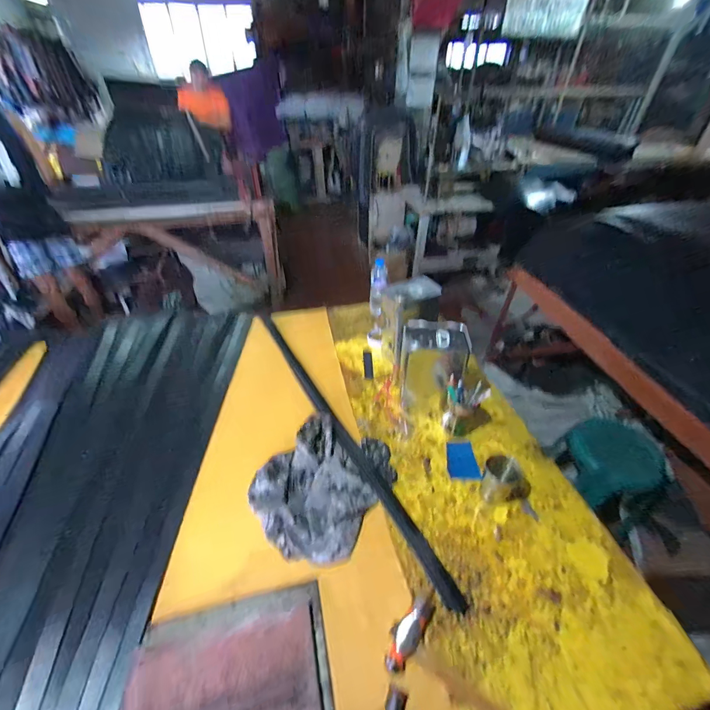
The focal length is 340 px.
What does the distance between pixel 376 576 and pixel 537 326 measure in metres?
1.342

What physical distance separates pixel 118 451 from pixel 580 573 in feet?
3.266

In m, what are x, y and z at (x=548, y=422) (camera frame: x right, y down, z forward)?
(0.868, 0.302, 1.511)

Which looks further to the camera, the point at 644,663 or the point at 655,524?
the point at 655,524

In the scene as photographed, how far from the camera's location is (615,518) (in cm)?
132.1

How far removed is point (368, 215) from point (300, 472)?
2.423 metres

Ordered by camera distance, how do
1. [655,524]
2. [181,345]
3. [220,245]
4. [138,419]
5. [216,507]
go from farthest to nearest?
[220,245], [655,524], [181,345], [138,419], [216,507]

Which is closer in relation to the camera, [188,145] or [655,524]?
[655,524]

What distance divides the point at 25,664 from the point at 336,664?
0.451 meters

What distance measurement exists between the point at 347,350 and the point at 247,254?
1.483 m

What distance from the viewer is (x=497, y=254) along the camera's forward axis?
7.997 feet

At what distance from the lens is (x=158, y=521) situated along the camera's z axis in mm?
693

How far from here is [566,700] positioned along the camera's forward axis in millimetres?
499

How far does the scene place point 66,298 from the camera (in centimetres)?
196.5

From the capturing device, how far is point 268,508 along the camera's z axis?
2.236ft

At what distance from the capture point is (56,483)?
0.684 m

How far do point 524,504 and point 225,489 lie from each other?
0.657 m

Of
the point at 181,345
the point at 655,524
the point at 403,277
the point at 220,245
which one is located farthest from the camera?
the point at 403,277

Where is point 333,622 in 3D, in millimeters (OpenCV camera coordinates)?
(-37, 456, 574)

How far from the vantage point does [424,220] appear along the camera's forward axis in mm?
2336

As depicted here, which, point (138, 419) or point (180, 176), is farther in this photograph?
point (180, 176)

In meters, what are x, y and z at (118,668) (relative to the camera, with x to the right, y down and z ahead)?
(-0.361, 0.479, 0.514)

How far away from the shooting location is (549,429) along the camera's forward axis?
1.522 meters
